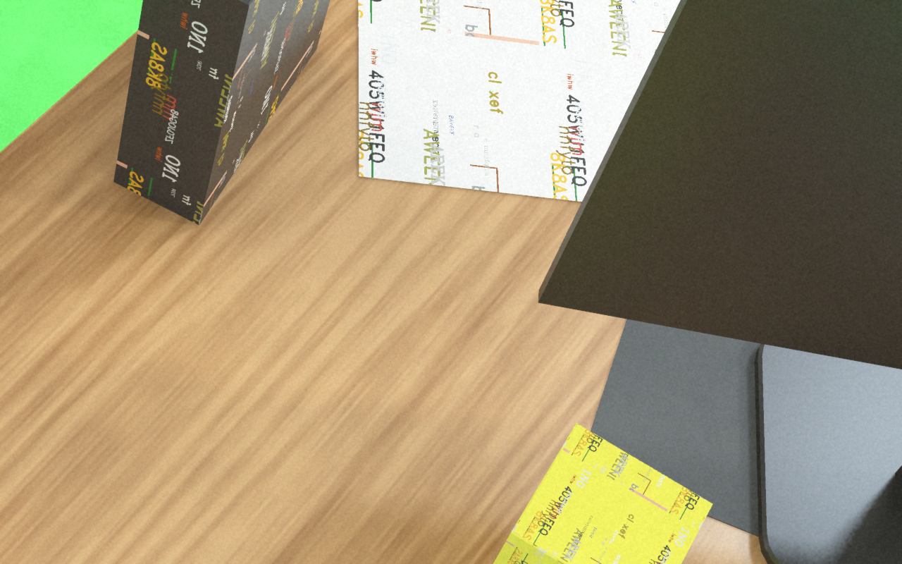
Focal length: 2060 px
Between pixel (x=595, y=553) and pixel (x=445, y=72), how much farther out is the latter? Depth difference is 39.2cm.
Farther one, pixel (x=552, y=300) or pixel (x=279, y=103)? Probably pixel (x=279, y=103).
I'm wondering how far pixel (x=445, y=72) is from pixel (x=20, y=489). They're about 39.8cm apart.
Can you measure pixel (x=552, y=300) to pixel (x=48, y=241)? Around 29.9cm, point to point.
